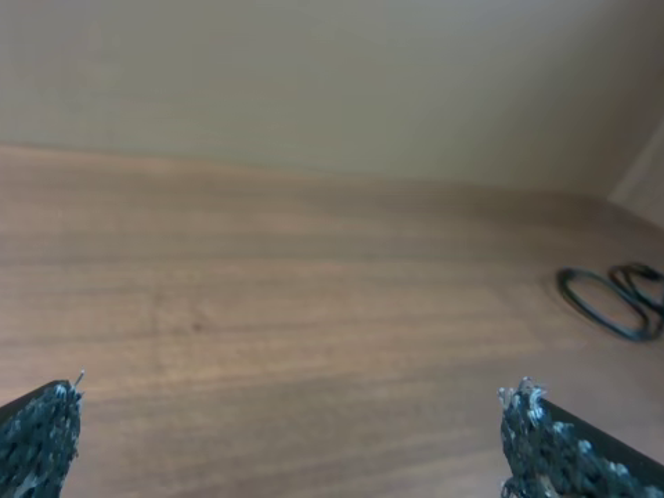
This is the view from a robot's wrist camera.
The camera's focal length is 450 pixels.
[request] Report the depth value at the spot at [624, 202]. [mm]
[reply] 1006mm, roughly.
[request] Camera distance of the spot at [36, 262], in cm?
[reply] Somewhere near 34.9cm.
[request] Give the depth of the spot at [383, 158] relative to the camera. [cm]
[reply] 73.3cm.
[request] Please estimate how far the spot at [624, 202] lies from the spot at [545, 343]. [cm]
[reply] They're about 71.6cm apart.
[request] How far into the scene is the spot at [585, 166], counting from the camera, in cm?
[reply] Its depth is about 94.1cm.
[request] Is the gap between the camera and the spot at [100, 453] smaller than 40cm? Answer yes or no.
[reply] Yes
